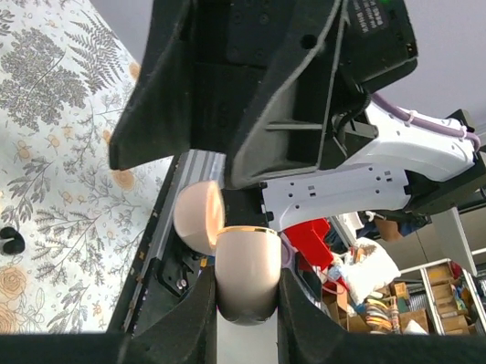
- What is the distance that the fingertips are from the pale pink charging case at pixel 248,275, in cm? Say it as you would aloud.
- Three centimetres.
